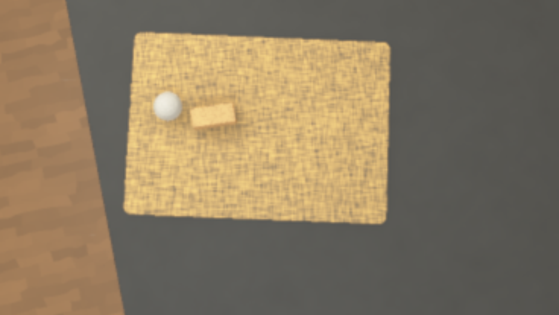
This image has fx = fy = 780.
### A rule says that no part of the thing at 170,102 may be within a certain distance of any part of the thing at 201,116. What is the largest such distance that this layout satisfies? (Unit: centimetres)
around 1.4 centimetres

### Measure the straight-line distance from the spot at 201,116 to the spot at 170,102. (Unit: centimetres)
around 4.6 centimetres

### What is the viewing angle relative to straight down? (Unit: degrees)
around 4°

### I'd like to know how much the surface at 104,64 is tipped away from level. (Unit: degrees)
around 0°

